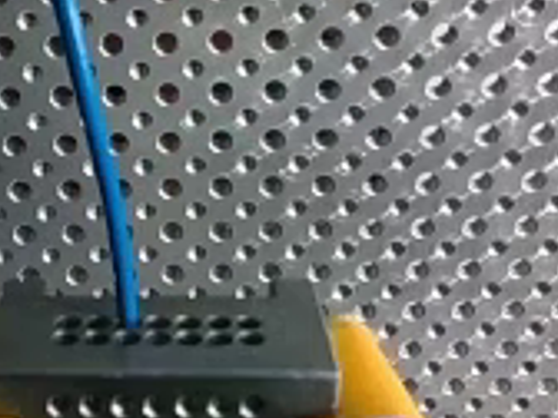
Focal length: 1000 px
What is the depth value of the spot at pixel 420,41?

Roughly 373 millimeters.

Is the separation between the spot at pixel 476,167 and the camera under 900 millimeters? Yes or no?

yes

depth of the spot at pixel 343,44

Around 370 millimeters.

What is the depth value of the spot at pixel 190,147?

Roughly 385 millimeters from the viewpoint.

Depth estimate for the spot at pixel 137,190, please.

Depth: 391 millimeters.

